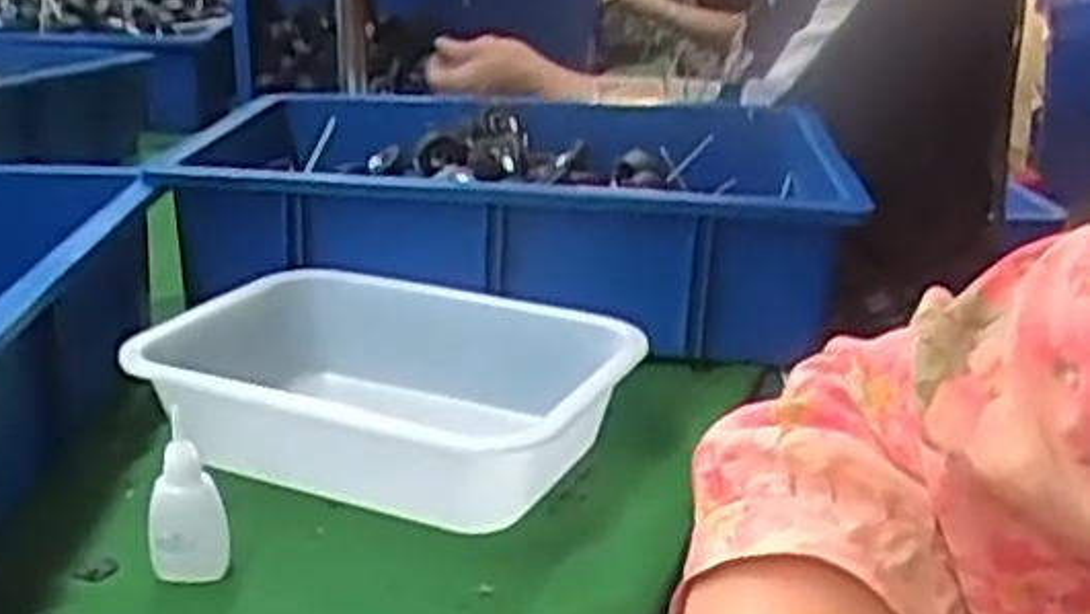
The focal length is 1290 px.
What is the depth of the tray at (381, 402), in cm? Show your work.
Edges: (118, 352), (598, 435)
Actual span: about 26.9 cm
Apparent span = sqrt((598 - 118)^2 + (435 - 352)^2) = 487 px
Depth = focal length * actual span / apparent span = 1290 * 26.9 / 487 = 71.3 cm
